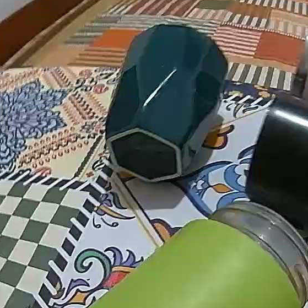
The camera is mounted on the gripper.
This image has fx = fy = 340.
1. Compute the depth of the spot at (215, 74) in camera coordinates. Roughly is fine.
8 inches
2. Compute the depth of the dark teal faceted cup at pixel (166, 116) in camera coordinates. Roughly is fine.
7 inches
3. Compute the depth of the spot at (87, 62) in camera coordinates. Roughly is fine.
29 inches
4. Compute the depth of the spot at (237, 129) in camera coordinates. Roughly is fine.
9 inches
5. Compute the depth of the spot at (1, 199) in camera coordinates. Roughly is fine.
8 inches
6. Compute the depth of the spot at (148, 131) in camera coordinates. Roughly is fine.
7 inches
